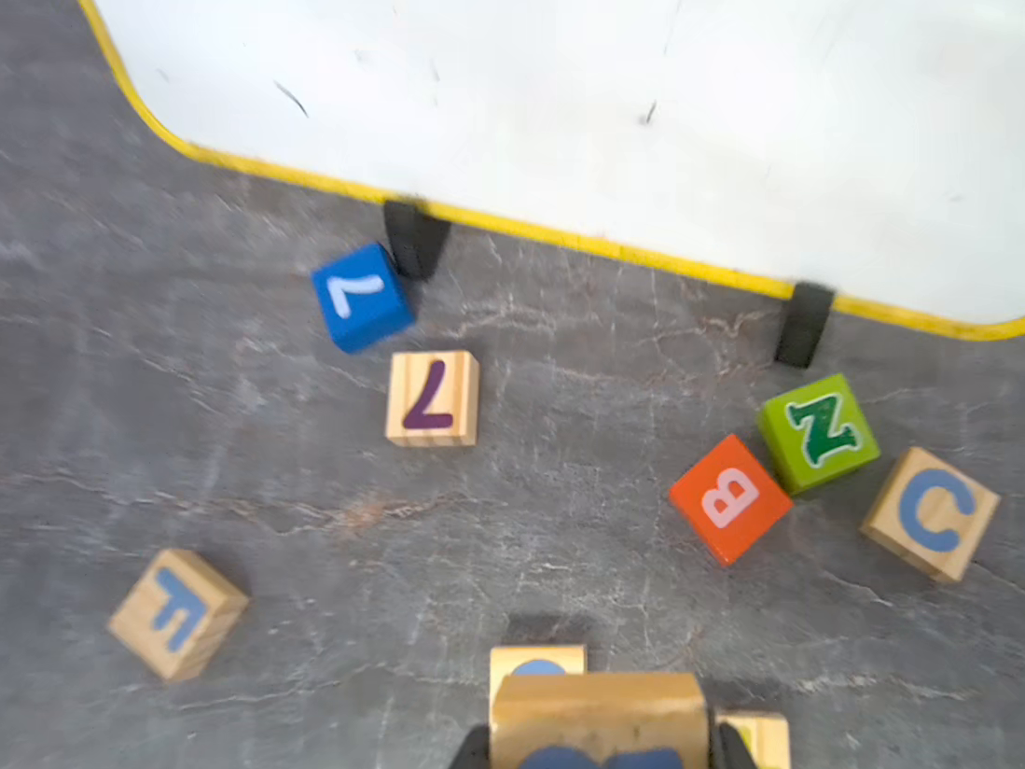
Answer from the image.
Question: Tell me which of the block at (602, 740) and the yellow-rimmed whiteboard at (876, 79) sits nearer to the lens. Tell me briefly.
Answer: Should be the block.

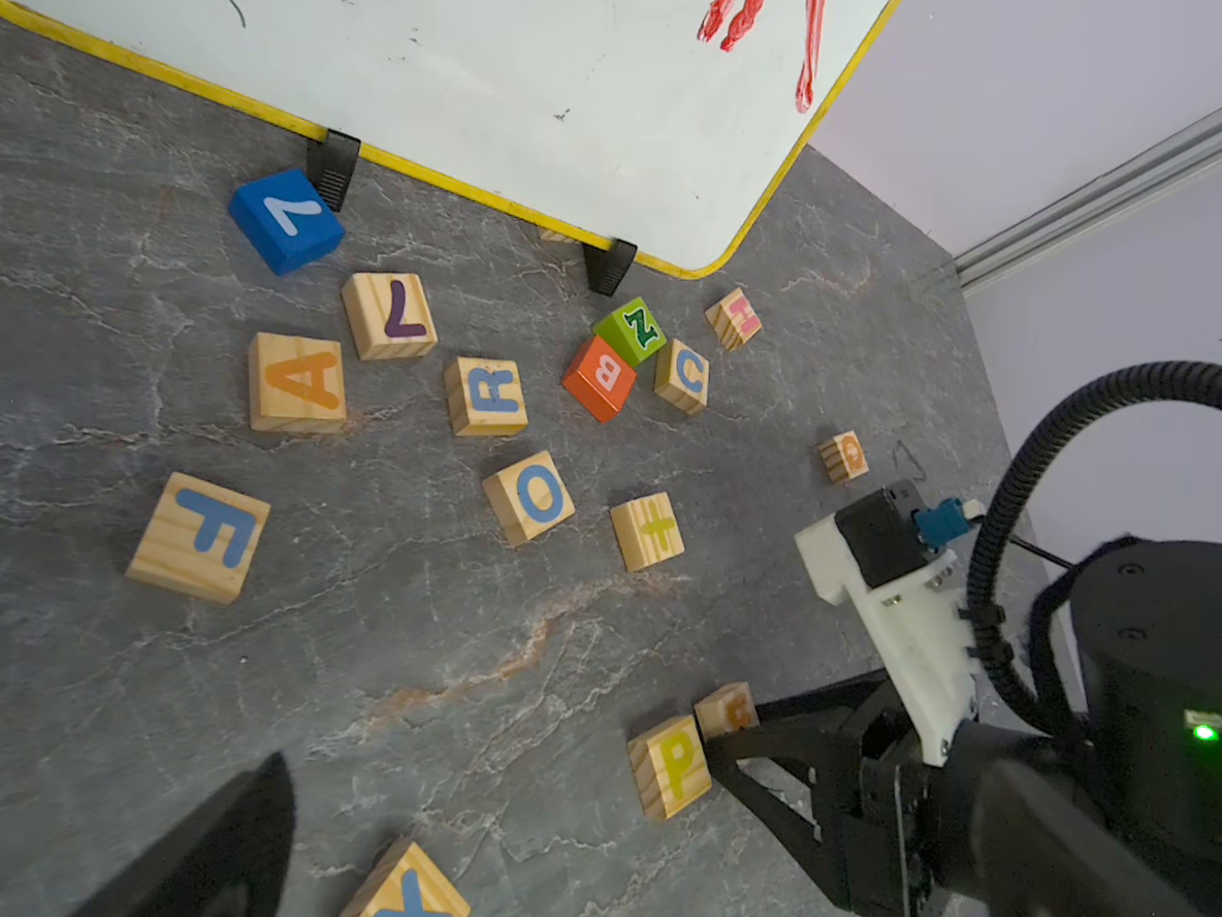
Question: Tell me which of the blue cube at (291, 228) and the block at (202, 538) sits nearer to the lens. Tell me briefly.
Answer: Should be the block.

